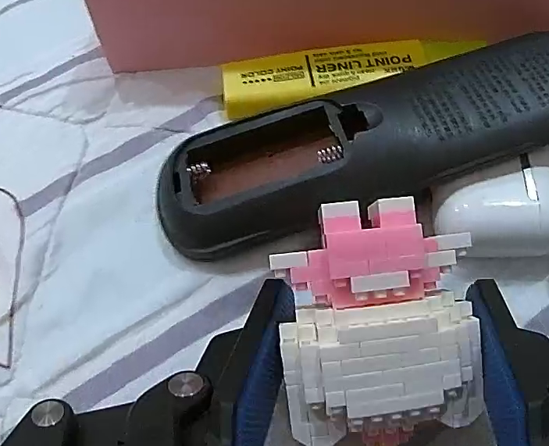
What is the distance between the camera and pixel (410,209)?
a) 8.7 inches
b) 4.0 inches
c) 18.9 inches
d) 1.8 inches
b
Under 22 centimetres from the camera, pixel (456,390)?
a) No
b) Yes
b
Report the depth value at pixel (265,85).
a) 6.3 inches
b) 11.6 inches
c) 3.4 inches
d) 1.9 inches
a
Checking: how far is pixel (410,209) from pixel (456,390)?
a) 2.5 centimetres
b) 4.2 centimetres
b
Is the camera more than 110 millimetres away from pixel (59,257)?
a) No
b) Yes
b
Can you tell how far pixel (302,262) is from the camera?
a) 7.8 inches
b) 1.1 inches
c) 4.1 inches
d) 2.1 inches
c
